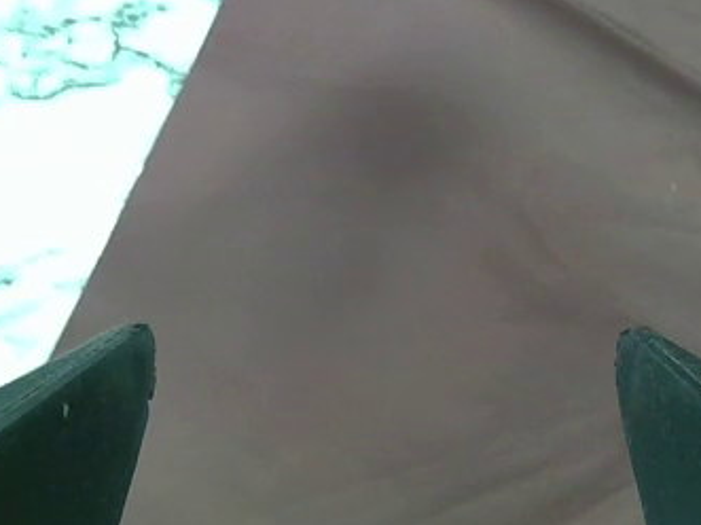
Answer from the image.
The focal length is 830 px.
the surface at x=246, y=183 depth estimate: 32 centimeters.
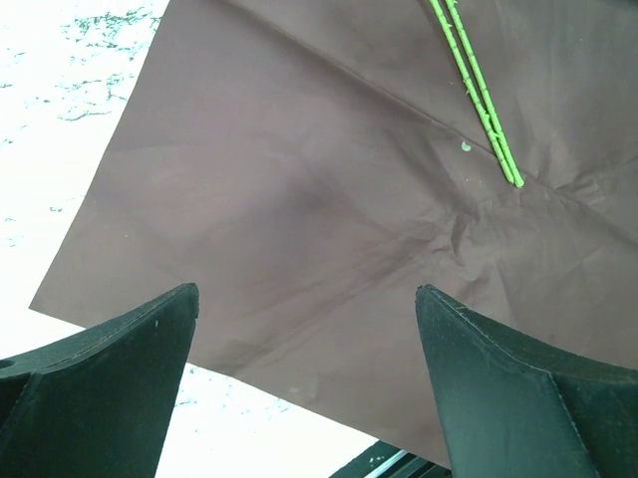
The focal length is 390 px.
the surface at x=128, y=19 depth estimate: 29 centimeters.
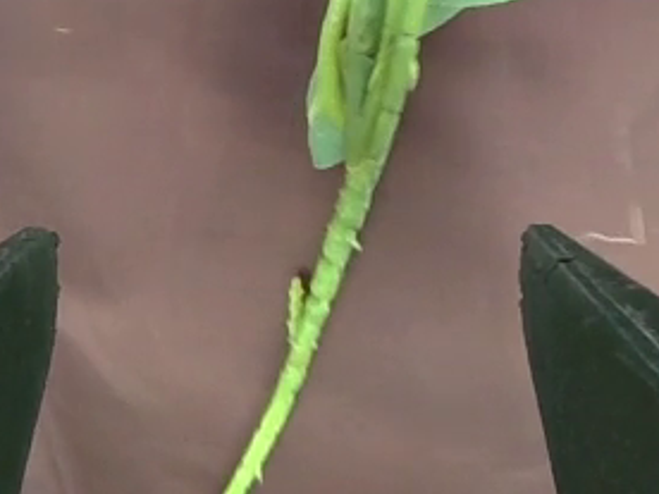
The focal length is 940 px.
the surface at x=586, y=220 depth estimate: 20 centimeters.
